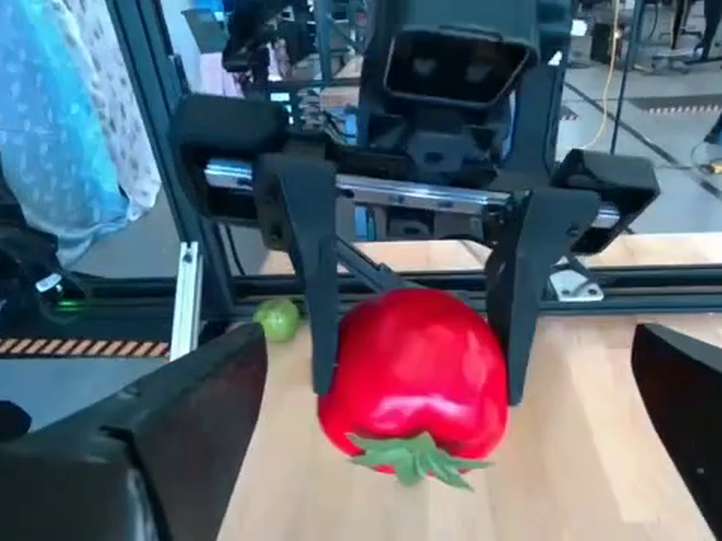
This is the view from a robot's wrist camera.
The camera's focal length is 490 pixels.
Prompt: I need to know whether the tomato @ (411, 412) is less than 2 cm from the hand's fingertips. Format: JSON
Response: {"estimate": false}

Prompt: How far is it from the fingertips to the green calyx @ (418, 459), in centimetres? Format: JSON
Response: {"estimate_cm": 4.6}

